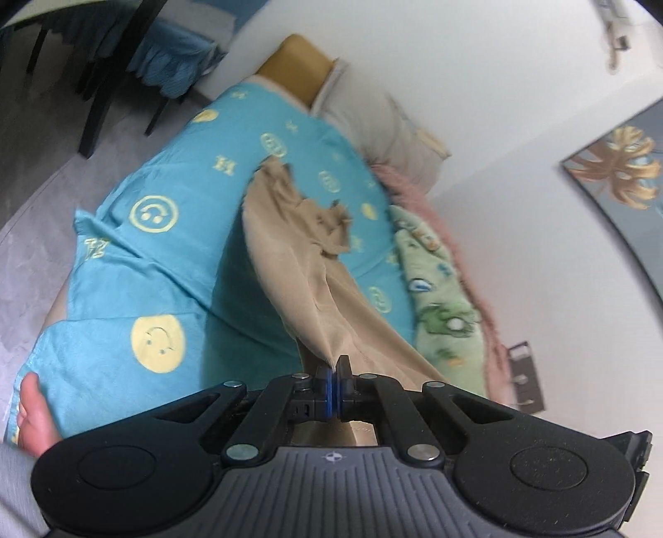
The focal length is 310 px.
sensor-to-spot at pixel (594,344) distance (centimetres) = 70.2
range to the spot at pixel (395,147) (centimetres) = 115.0
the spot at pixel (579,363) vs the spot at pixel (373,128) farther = spot at pixel (373,128)
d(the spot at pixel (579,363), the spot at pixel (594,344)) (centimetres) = 8.0
